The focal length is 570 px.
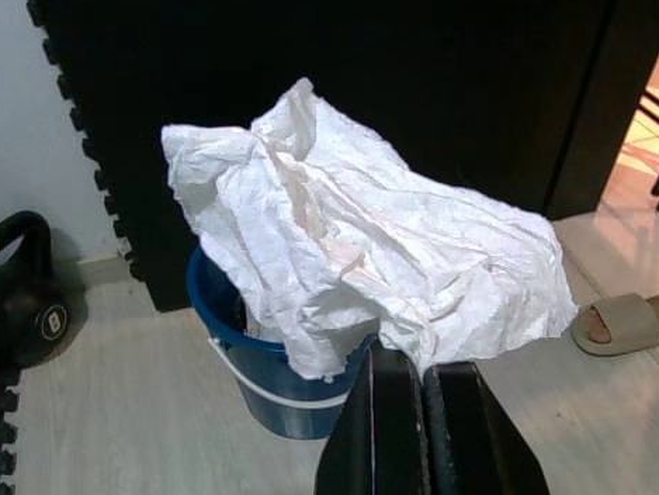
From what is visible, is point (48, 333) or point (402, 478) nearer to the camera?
point (402, 478)

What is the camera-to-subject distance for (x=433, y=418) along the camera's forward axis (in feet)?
0.259

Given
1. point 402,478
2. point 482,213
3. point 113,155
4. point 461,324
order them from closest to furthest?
1. point 402,478
2. point 461,324
3. point 482,213
4. point 113,155

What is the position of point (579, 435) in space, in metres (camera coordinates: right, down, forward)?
(0.399, 0.300, 0.877)

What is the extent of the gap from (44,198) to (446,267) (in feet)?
3.354

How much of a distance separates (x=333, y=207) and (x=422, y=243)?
0.020 m

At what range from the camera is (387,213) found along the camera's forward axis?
4.89 inches

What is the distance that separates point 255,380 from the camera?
74.2 cm

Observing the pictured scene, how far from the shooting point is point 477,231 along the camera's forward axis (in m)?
0.124

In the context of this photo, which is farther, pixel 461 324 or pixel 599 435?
pixel 599 435

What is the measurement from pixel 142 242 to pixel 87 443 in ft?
1.072

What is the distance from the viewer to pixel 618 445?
2.833 feet

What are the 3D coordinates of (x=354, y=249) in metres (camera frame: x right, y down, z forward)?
(0.005, 0.001, 0.116)

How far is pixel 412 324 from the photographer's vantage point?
10.0 cm

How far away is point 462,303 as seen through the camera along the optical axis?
0.344 feet

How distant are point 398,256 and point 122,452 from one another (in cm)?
90.2

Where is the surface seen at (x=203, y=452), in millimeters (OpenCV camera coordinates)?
(-196, 318, 885)

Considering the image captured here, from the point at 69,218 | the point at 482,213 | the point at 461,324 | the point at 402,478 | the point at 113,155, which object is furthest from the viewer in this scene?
the point at 69,218

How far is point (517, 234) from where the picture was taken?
0.125m

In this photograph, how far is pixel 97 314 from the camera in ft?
3.586

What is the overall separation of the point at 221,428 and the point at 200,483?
0.091 meters

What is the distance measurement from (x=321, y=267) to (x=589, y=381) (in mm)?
974

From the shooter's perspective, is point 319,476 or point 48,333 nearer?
point 319,476
